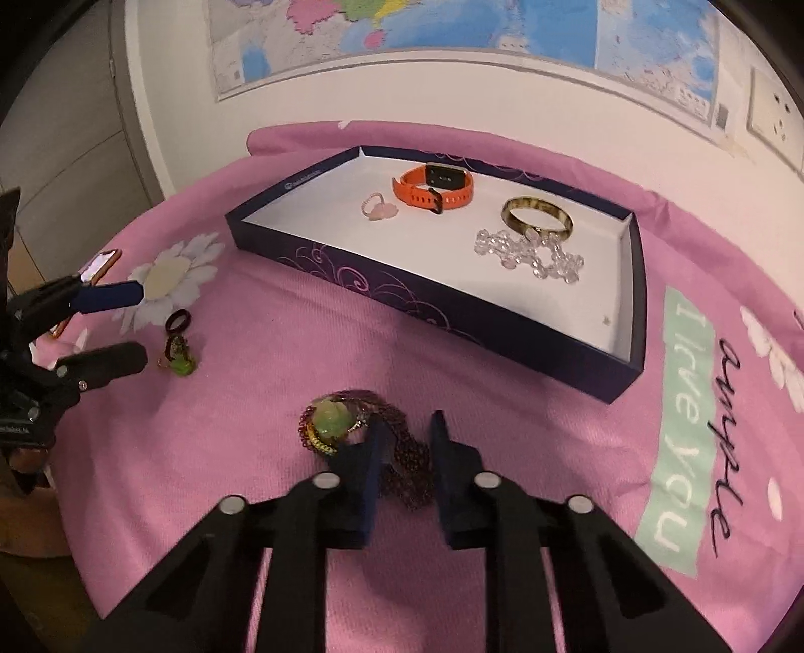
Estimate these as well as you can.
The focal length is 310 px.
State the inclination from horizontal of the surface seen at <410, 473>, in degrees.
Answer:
6°
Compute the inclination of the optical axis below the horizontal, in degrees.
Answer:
49°
